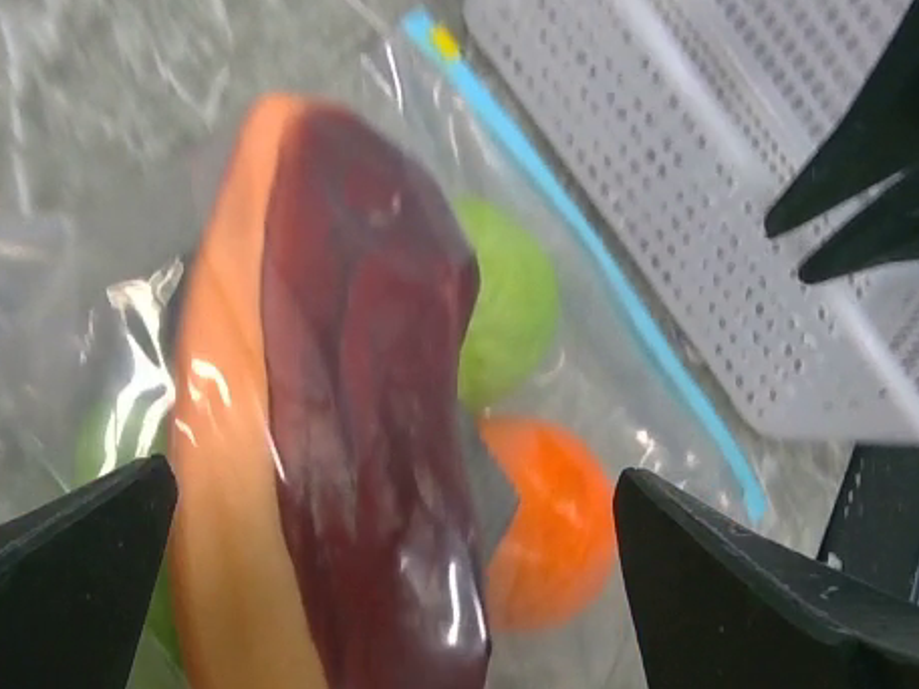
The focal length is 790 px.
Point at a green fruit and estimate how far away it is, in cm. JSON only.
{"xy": [516, 311], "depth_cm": 27.1}
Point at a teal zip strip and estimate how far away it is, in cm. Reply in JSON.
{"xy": [428, 35], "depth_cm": 38.4}
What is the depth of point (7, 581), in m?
0.092
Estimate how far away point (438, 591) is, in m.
0.206
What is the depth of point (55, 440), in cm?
25.4
